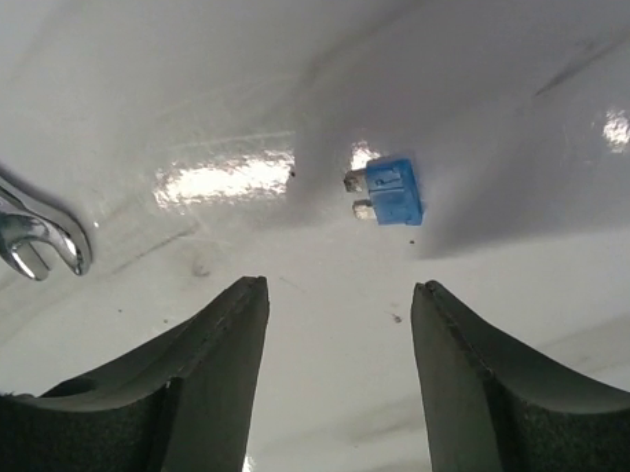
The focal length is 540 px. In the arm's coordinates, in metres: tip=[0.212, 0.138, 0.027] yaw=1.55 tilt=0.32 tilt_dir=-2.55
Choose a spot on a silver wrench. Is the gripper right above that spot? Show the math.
Silver wrench: pixel (17, 220)
Going straight down, the gripper lands at: (343, 247)
Error right in the picture ≈ -0.107 m
Error up in the picture ≈ 0.002 m
Picture right, in the arm's axes = (cos(yaw), sin(yaw)) = (cos(1.55), sin(1.55)) = (0.021, 1.000)
Picture up, in the arm's axes = (-sin(yaw), cos(yaw)) = (-1.000, 0.021)
Move = error right · picture right + error up · picture up = -0.107 · (0.021, 1.000) + 0.002 · (-1.000, 0.021) = (-0.004, -0.107) m
New position = tip + move = (0.212, 0.138) + (-0.004, -0.107) = (0.208, 0.031) m
Length of the move = √((-0.004)² + (-0.107)²) = 0.107 m
Lined up (within 0.02 m)? 0.107 ≥ 0.02, so no
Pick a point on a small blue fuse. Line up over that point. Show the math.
Small blue fuse: pixel (387, 179)
Going straight down, the gripper lands at: (343, 247)
Error right in the picture ≈ 0.012 m
Error up in the picture ≈ 0.026 m
Picture right, in the arm's axes = (cos(yaw), sin(yaw)) = (cos(1.55), sin(1.55)) = (0.021, 1.000)
Picture up, in the arm's axes = (-sin(yaw), cos(yaw)) = (-1.000, 0.021)
Move = error right · picture right + error up · picture up = 0.012 · (0.021, 1.000) + 0.026 · (-1.000, 0.021) = (-0.026, 0.013) m
New position = tip + move = (0.212, 0.138) + (-0.026, 0.013) = (0.186, 0.151) m
Length of the move = √((-0.026)² + 0.013²) = 0.029 m
Already lined up (within 0.02 m)? 0.029 ≥ 0.02, so no
